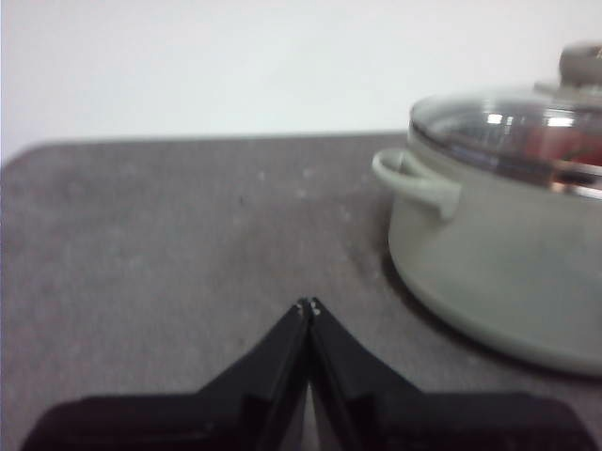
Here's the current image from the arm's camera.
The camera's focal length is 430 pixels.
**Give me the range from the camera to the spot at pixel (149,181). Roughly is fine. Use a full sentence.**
Measured from the camera, the spot at pixel (149,181) is 57 cm away.

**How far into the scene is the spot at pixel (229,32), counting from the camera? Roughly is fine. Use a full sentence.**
The spot at pixel (229,32) has a depth from the camera of 70 cm.

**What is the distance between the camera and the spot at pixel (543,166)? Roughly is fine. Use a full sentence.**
Looking through the camera, the spot at pixel (543,166) is about 22 cm away.

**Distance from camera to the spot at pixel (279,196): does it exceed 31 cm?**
Yes.

